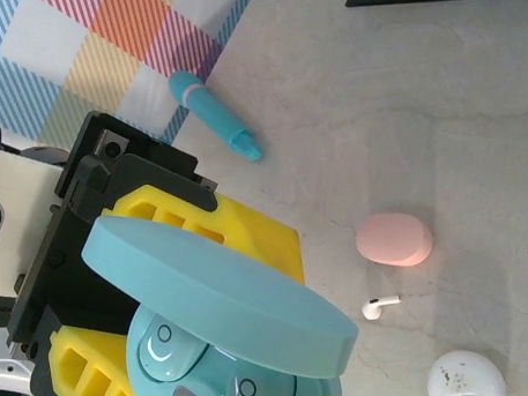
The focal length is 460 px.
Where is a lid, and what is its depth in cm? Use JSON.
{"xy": [224, 297], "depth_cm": 7.4}
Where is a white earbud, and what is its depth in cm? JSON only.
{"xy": [372, 308], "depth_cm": 37.5}
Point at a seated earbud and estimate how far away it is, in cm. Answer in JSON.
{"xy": [260, 395], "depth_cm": 9.8}
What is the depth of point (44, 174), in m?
0.163
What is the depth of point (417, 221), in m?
0.352
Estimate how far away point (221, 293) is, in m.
0.074
